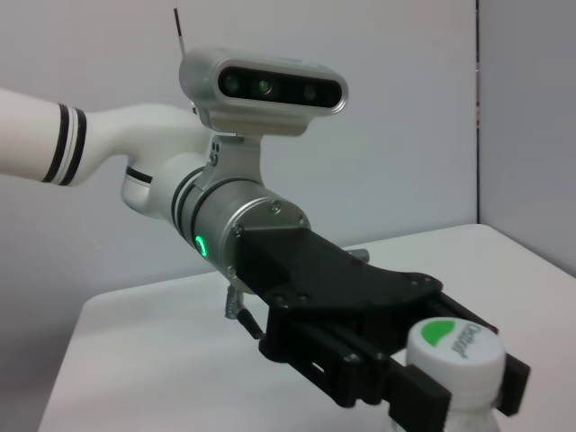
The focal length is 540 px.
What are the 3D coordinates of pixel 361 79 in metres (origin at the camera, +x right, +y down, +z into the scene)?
(0.093, -0.190, 0.754)

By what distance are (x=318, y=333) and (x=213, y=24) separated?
0.588 metres

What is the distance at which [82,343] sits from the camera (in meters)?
0.642

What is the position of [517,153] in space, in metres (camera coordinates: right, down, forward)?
(0.301, -0.086, 0.739)

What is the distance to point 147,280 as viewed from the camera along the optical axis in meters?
0.779

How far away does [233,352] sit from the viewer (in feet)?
1.925

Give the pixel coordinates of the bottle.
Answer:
[454,364]

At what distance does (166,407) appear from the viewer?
512 mm

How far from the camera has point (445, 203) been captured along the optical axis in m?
0.845

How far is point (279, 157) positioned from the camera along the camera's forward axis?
2.510 ft

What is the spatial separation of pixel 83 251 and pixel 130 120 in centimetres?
42.0

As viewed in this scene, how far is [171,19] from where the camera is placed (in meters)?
0.684

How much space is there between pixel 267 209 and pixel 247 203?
0.42 inches

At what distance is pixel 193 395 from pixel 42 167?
0.269 meters

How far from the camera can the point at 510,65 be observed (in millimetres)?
718

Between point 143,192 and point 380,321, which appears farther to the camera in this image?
point 143,192

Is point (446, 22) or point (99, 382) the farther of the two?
point (446, 22)

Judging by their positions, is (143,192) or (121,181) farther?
(121,181)
